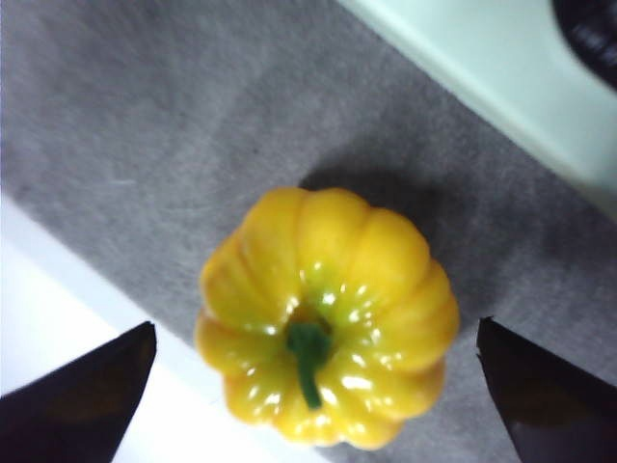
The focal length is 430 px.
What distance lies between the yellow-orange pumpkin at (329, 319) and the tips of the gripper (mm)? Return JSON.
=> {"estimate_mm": 7}
